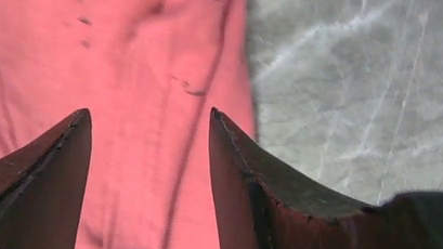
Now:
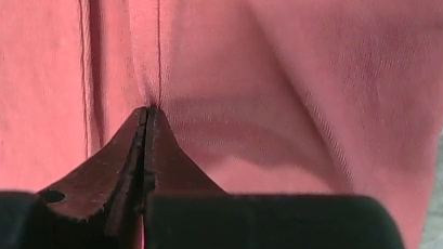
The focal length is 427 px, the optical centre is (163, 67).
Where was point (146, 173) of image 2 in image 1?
on the gripper
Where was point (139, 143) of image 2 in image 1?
on the gripper
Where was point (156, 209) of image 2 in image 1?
on the gripper
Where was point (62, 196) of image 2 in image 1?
on the gripper
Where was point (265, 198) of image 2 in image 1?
on the gripper
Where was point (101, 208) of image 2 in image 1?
on the gripper
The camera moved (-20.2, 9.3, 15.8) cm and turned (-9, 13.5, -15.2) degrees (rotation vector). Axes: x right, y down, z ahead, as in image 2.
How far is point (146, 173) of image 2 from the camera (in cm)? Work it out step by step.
Same point in image 1: it moves with the camera, so can't triangulate
Depth by eye ≈ 9.0 cm
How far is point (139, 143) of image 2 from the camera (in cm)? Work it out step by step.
Same point in image 1: it moves with the camera, so can't triangulate
Depth by eye ≈ 11.1 cm
